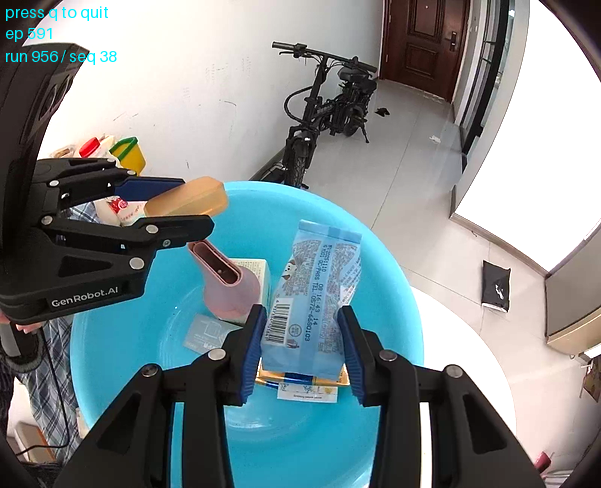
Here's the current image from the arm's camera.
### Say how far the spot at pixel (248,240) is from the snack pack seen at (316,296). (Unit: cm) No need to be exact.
approx. 16 centimeters

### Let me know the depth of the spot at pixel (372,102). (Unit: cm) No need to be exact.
approx. 217 centimeters

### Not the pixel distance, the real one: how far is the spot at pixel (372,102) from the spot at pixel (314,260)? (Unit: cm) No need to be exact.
approx. 282 centimeters

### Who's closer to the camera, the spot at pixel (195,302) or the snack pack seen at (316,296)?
the snack pack seen at (316,296)

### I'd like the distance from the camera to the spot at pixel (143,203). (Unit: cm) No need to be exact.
approx. 36 centimeters

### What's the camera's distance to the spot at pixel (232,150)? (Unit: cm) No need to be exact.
approx. 114 centimeters

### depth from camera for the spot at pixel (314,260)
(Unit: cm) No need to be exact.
approx. 12 centimeters

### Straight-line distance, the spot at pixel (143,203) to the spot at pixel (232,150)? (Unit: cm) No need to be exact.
approx. 91 centimeters

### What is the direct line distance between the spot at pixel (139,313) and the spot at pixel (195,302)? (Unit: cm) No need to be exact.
approx. 8 centimeters

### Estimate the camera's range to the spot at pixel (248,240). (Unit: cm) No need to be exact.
approx. 25 centimeters

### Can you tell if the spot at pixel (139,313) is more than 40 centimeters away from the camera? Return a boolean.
false

